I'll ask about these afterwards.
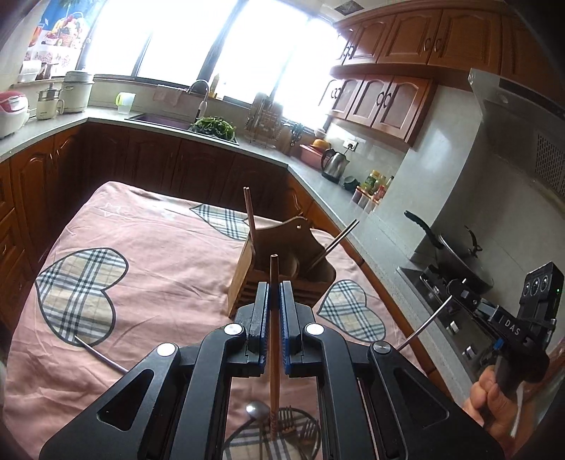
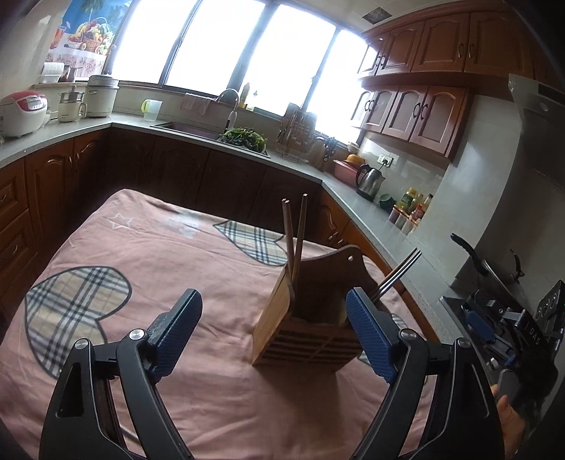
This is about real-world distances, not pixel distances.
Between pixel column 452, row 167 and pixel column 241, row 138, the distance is 127.2 centimetres.
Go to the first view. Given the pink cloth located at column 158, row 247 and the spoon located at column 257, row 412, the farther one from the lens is the pink cloth.
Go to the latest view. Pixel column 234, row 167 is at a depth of 123.2 centimetres.
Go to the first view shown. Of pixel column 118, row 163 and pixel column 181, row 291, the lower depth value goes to pixel column 181, row 291.
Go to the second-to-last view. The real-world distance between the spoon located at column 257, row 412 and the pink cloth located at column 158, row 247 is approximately 35.3 centimetres.
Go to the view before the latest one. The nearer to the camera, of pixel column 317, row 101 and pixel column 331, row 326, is pixel column 331, row 326.
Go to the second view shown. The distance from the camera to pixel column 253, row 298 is 36.5 centimetres.
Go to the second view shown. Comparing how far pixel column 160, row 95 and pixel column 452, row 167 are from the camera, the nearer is pixel column 452, row 167.
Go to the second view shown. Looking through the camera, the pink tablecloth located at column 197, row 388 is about 19.7 centimetres away.
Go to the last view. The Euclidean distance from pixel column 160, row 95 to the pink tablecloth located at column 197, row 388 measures 193.2 centimetres.
